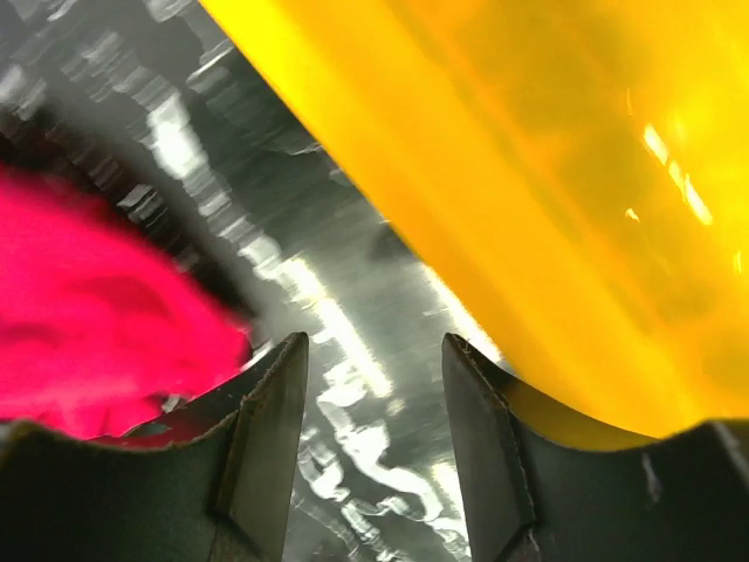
the red cloth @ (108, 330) side relative to gripper (left/right) - left
remaining stroke from the fingertips to the red cloth - 2.9 cm
